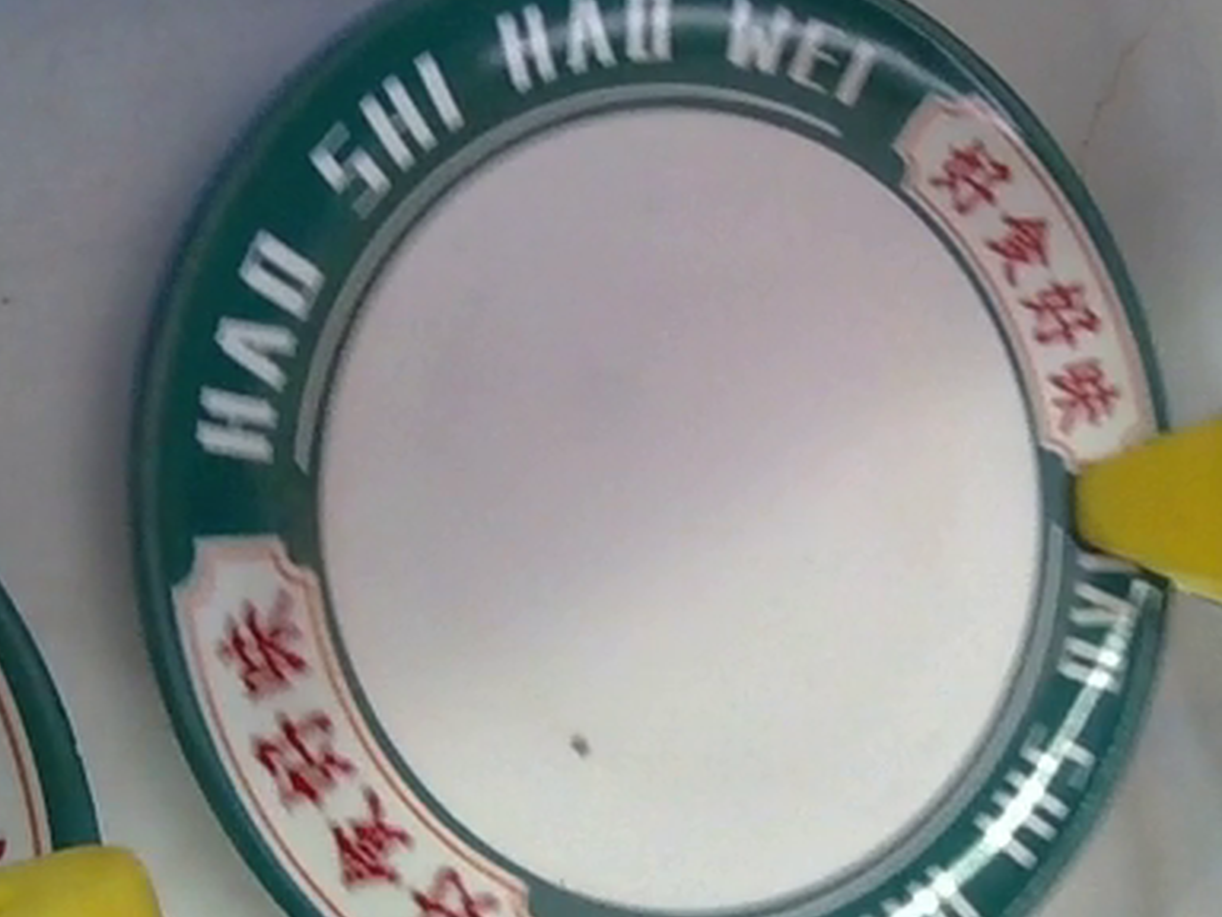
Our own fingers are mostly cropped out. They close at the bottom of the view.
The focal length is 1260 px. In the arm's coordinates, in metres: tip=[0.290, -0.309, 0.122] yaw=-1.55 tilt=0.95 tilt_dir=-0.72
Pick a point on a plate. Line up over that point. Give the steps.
Plate: pixel (644, 351)
Where the gripper would land: (256, 826)
Gap right in the image ~ 0.059 m
Gap up in the image ~ 0.073 m
Image right, in the arm's axes = (cos(yaw), sin(yaw)) = (cos(-1.55), sin(-1.55)) = (0.021, -1.000)
Image up, in the arm's axes = (-sin(yaw), cos(yaw)) = (1.000, 0.021)
Move = gap right * image right + gap up * image up = 0.059 * (0.021, -1.000) + 0.073 * (1.000, 0.021) = (0.074, -0.057) m
New position = tip + move = (0.290, -0.309) + (0.074, -0.057) = (0.364, -0.366) m
Distance to move = sqrt(0.074**2 + (-0.057)**2) = 0.093 m
Lined up to begin with (within 0.02 m)? 0.093 >= 0.02, so no
